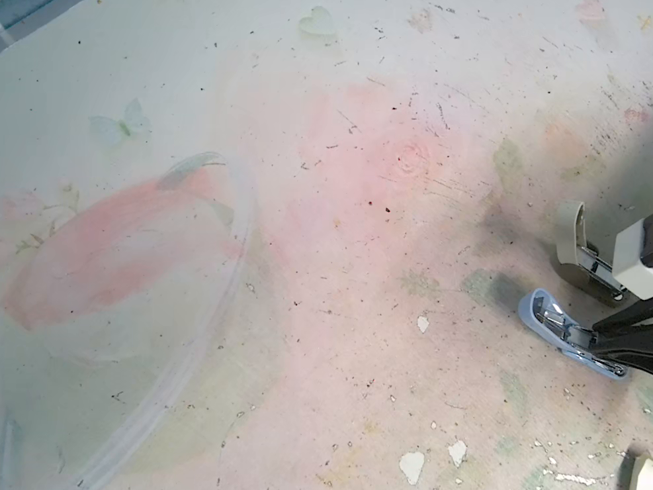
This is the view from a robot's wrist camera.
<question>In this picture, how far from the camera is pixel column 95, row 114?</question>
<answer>Pixel column 95, row 114 sits about 42.0 centimeters away.</answer>
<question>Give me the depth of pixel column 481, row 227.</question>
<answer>It's 37.3 centimeters away.</answer>
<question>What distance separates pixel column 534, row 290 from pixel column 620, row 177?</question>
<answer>Somewhere around 16.4 centimeters.</answer>
